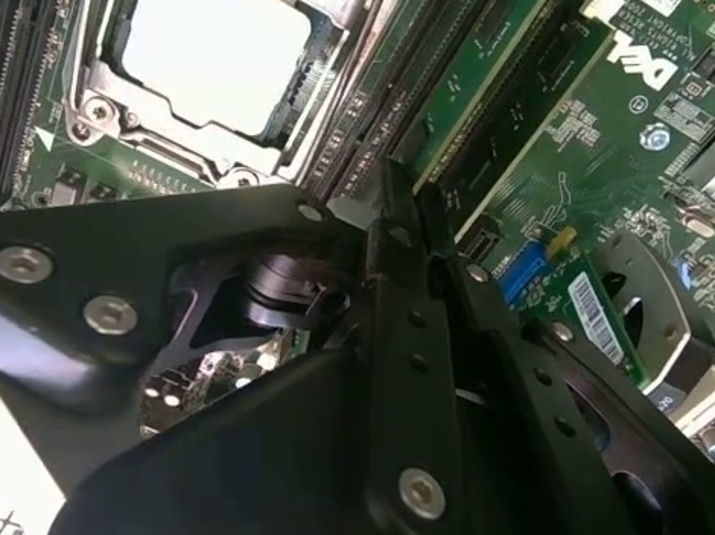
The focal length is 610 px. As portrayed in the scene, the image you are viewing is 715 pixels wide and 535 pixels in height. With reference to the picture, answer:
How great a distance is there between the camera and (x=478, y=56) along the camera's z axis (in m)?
0.151

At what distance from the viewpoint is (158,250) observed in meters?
0.088

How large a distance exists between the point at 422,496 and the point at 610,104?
138 mm

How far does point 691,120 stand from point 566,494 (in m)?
0.135

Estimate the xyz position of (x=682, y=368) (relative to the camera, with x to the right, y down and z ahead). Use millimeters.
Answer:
(70, 22, 130)

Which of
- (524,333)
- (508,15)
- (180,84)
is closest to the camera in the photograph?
(524,333)

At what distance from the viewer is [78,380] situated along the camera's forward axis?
0.070m

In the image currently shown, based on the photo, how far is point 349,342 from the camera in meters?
0.097

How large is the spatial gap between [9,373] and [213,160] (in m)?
0.118

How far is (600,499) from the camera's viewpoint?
0.076 meters

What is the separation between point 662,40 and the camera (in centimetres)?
15.5

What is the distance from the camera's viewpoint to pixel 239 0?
150 millimetres

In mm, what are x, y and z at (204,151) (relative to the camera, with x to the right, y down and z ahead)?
(-45, -35, 177)

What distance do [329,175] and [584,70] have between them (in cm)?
8.0

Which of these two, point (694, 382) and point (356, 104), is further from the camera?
point (356, 104)

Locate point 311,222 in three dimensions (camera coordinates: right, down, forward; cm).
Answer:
(-0.9, -0.9, 11.7)

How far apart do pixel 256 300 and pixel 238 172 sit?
0.257 feet

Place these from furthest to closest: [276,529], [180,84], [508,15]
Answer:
[180,84]
[508,15]
[276,529]

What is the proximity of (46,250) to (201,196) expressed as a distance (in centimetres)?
3.2

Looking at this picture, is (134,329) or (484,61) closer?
(134,329)

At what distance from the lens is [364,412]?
75 mm

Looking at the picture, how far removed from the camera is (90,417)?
0.073 metres
